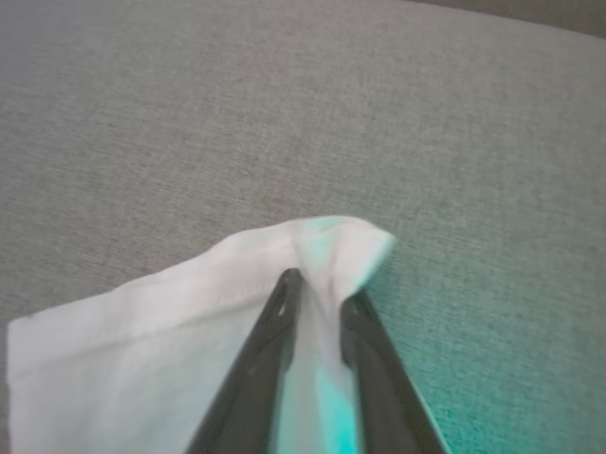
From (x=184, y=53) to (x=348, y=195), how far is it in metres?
0.099

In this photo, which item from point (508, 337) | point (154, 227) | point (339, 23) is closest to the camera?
point (508, 337)

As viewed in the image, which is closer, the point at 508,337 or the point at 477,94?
the point at 508,337

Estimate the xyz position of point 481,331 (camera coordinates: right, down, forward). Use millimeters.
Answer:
(53, 31, 88)

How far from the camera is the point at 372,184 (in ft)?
0.355

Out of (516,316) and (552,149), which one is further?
(552,149)

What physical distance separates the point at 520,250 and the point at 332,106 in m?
0.083

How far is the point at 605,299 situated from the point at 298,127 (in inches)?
4.57

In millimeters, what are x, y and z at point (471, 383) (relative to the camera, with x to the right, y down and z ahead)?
(49, 45, 84)

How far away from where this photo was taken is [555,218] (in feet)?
0.325

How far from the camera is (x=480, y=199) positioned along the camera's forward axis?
103 millimetres

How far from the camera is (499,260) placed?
0.095m

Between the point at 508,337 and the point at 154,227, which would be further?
the point at 154,227

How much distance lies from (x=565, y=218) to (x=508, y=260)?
2.6cm

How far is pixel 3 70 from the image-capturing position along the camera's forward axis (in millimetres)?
145

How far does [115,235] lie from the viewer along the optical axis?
0.110 meters

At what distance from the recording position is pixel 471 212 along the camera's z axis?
10.2cm

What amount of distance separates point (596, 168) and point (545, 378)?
3.00 inches

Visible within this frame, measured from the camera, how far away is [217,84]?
132mm

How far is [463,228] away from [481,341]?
36 millimetres

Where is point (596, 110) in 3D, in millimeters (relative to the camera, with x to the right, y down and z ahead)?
(112, -45, 115)

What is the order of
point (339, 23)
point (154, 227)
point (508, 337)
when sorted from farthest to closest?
point (339, 23)
point (154, 227)
point (508, 337)

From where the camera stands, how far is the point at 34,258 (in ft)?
0.358
